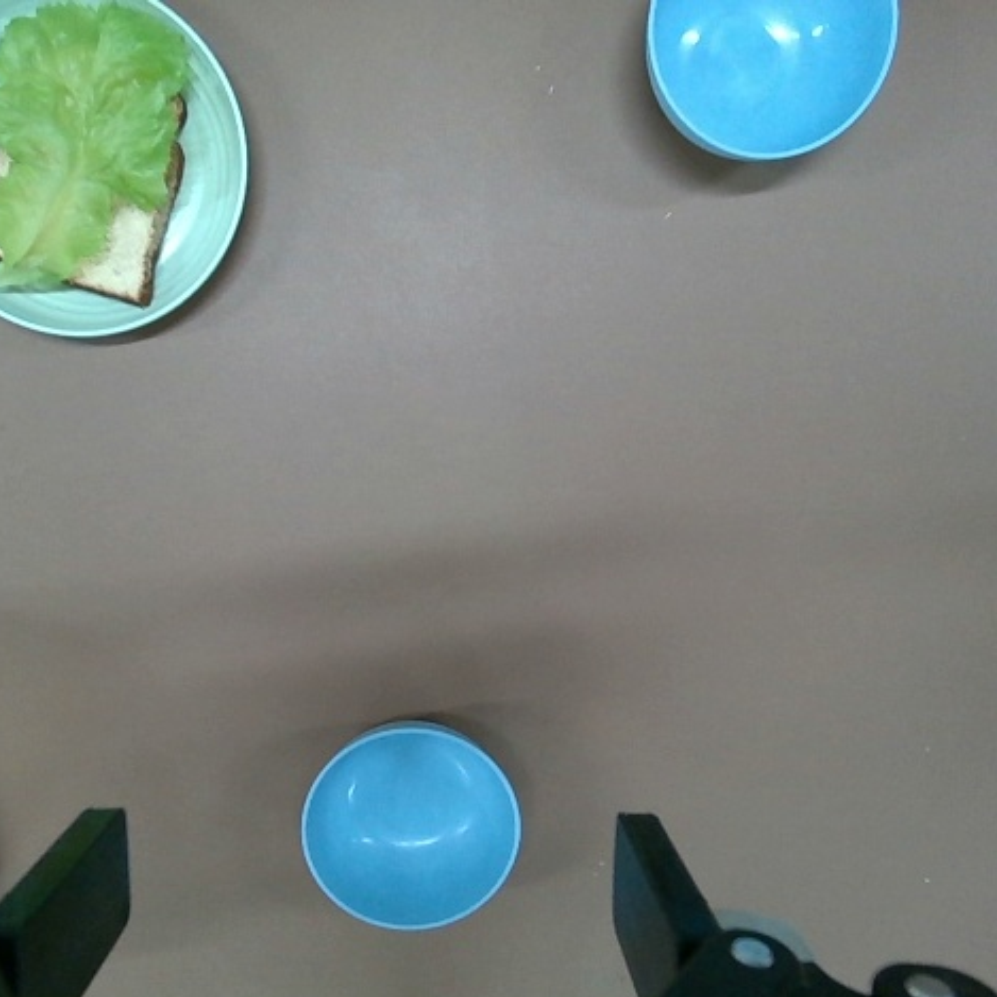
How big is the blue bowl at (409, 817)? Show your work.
Actual size ~ 13.1 cm
Edge pixels: (336, 903), (486, 753)
Size in the image = sqrt((486 - 336)**2 + (903 - 753)**2) = 212 px
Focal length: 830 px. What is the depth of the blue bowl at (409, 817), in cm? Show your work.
Distance from the camera = focal length * actual size / size in the image = 830 * 13.1 / 212 = 51.3 cm
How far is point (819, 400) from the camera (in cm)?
51.0
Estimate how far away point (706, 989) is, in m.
0.097
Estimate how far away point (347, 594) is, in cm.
52.8
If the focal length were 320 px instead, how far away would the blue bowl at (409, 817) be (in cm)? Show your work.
Distance from the camera = focal length * actual size / size in the image = 320 * 13.1 / 212 = 19.8 cm
